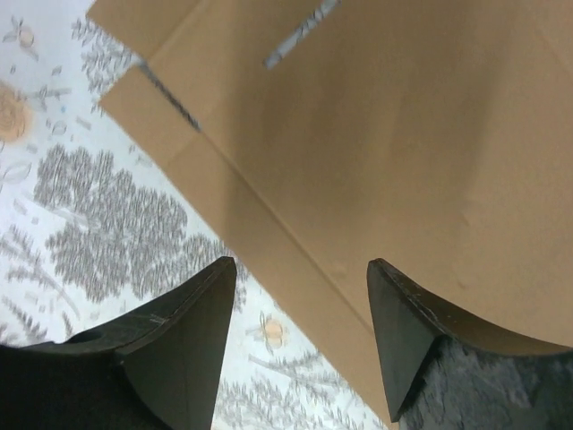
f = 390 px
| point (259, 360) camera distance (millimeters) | 218 |
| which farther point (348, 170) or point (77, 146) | point (77, 146) |
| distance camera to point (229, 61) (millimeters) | 173 |
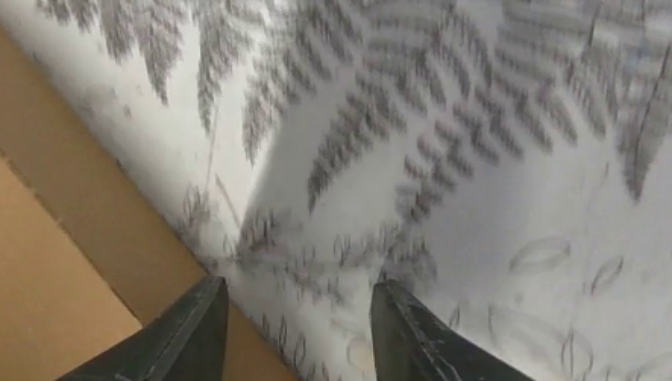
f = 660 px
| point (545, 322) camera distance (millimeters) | 142 |
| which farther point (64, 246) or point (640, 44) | point (64, 246) |
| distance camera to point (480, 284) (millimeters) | 144 |
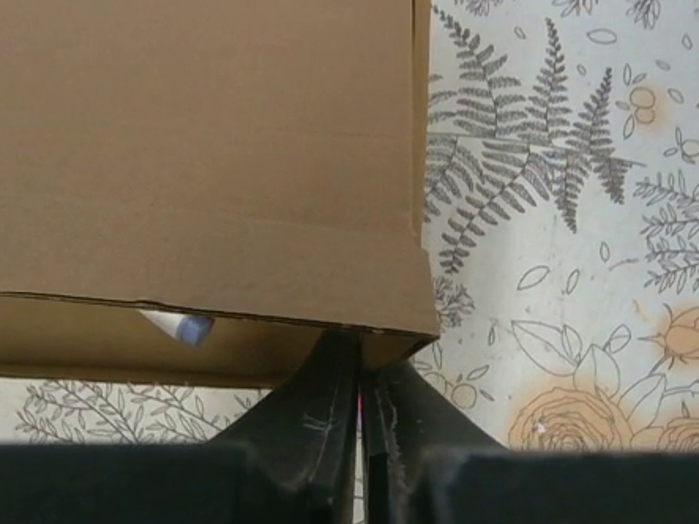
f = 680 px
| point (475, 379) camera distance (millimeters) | 227 |
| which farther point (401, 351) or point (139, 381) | point (139, 381) |
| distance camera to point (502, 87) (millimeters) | 241 |
